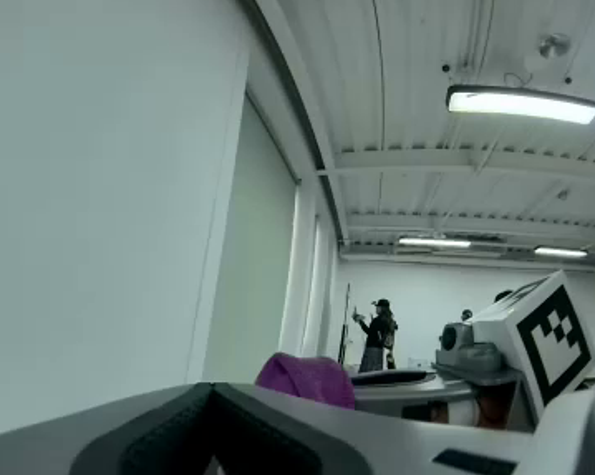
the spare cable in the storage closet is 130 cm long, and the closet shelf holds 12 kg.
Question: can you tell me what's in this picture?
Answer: it's a low, tilted-up view of a white room with a ribbed ceiling and bright lights, with a purple item and a white box with a black marker nearby and a person in dark clothes and a cap standing in the back.

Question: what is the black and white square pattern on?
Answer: the tilted white box

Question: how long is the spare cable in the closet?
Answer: the spare cable is 130 cm long.

Question: Give me the direct distance from point x=85, y=321 to the cloth at x=304, y=374. Use cm.
Answer: 47.6 centimeters

Question: what is the distance from camera to point x=401, y=159 minus the distance to point x=57, y=240
Use cm.
Answer: 235.3 centimeters

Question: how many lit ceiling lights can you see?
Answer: there are three lit ceiling lights.

Question: From the camera, how far is the cloth at x=304, y=374 in cm?
Answer: 13.2 centimeters

